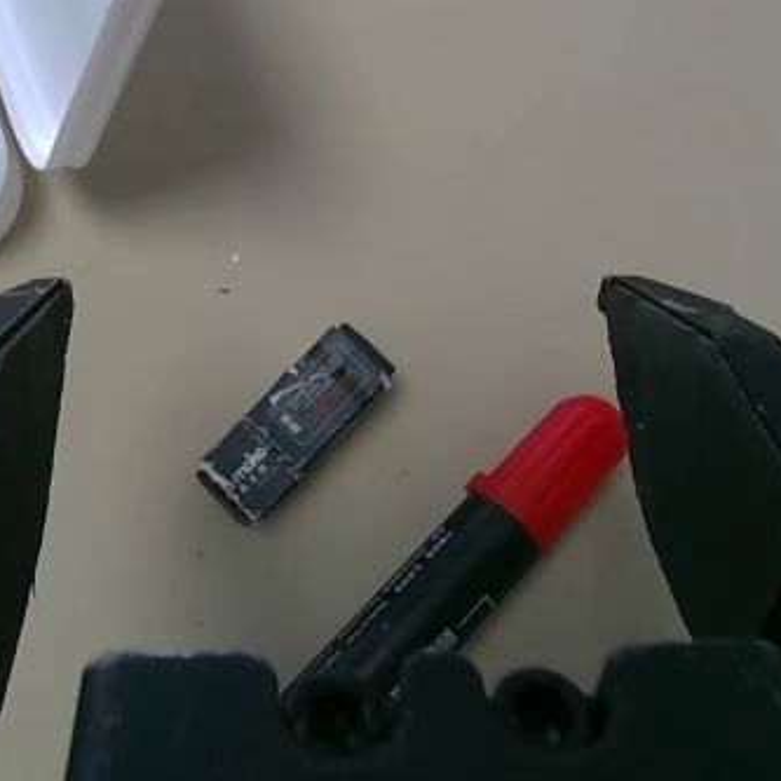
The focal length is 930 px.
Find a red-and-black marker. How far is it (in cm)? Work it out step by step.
Position in the image: (517, 507)
Edge pixels: (431, 535), (503, 599)
Size in pixels = sqrt((503 - 431)^2 + (599 - 535)^2) = 96 px
Physical size: about 1.8 cm
Depth = focal length * physical size / size in pixels = 930 * 1.8 / 96 = 17.4 cm
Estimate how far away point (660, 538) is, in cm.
10.6
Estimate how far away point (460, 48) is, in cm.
22.2
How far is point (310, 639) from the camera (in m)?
0.183
